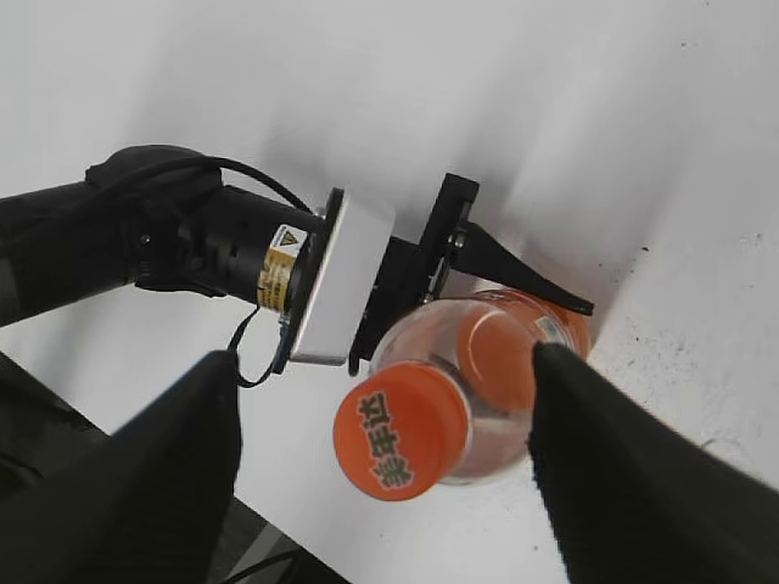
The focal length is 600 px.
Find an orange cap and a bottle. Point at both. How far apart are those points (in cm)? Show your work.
Orange cap: at (402, 422), depth ≈ 14.0 cm
Bottle: at (442, 410), depth ≈ 14.1 cm
Gap across the image ≈ 1.0 cm
Depth gap = 14.1 - 14.0 = 0.1 cm
Distance = √(gap across the image² + depth gap²) = √(1.0² + 0.1²) = 1.0 cm
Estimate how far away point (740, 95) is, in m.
0.318
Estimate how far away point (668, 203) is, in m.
0.332
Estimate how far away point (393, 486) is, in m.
0.140
